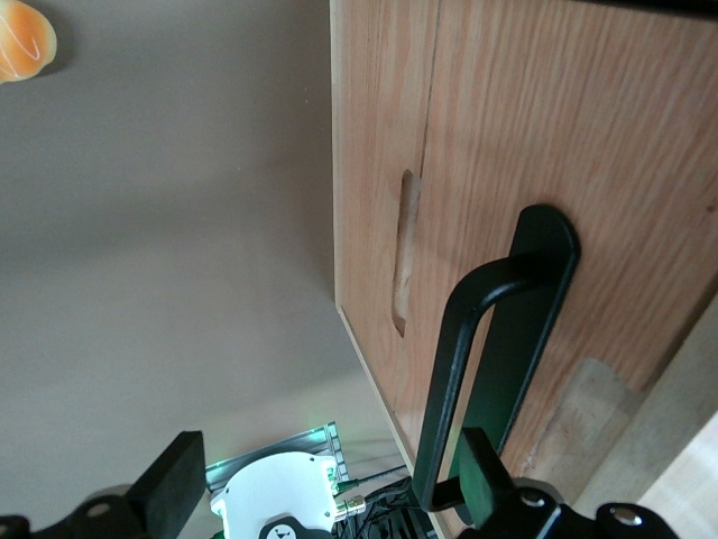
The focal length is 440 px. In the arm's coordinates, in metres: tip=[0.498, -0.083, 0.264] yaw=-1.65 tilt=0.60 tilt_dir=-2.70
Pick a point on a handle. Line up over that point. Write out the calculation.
Handle: pixel (524, 283)
Where the gripper would land: (240, 150)
Offset right in the image ≈ 0.072 m
Offset up in the image ≈ 0.047 m (measured parallel to the ground, though from here the point appears below the landing spot)
Image right, in the arm's axes = (cos(yaw), sin(yaw)) = (cos(-1.65), sin(-1.65)) = (-0.079, -0.997)
Image up, in the arm's axes = (-sin(yaw), cos(yaw)) = (0.997, -0.079)
Move = offset right * image right + offset up * image up = 0.072 * (-0.079, -0.997) + 0.047 * (0.997, -0.079) = (0.041, -0.075) m
New position = tip + move = (0.498, -0.083) + (0.041, -0.075) = (0.539, -0.158) m
Length of the move = sqrt(0.041^2 + (-0.075)^2) = 0.085 m
Already lined up (within 0.02 m)? 0.085 >= 0.02, so no
